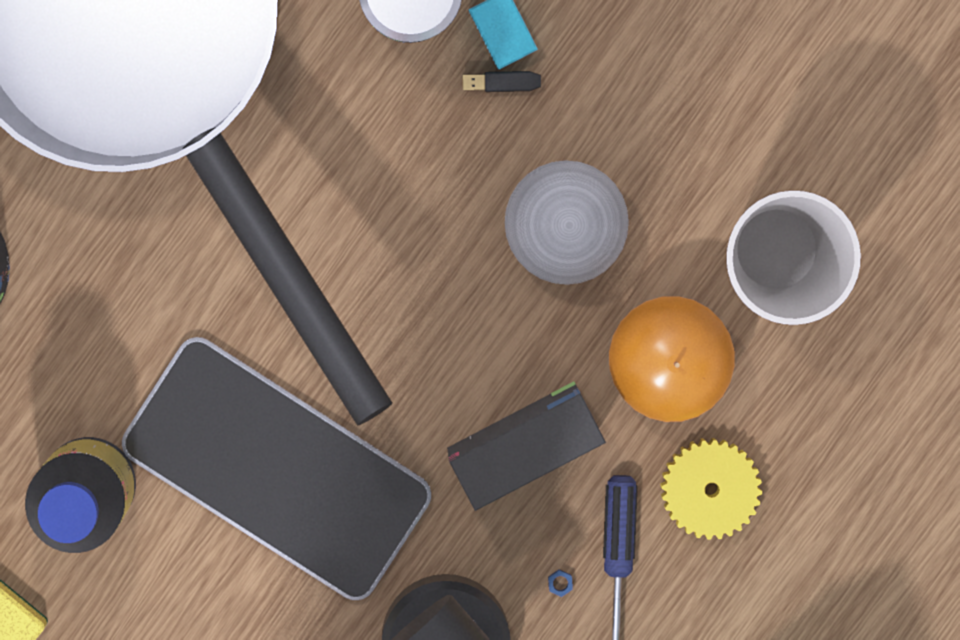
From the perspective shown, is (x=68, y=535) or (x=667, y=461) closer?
(x=68, y=535)

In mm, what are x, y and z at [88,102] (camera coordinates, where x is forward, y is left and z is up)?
(2049, 213, 118)

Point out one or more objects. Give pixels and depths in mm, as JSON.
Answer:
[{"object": "nut", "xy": [564, 590], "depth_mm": 2071}, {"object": "bottle", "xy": [80, 495], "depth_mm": 1930}]

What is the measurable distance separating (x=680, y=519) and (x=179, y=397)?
0.28 meters

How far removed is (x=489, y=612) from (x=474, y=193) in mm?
229

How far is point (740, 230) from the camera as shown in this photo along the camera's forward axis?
2015 mm

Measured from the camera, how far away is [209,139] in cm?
196.1

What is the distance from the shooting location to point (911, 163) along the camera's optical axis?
2.06 meters

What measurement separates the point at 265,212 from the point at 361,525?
0.20m

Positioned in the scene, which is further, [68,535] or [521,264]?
[521,264]

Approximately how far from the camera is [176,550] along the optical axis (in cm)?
207.1

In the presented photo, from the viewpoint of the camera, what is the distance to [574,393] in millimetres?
2009

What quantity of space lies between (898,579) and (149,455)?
0.42m

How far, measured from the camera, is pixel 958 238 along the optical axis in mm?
2068

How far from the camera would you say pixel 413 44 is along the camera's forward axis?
2.05 meters

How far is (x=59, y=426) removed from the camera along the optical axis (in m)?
2.06

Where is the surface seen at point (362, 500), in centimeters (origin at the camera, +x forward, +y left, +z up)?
(206.3, 6.4, -9.9)
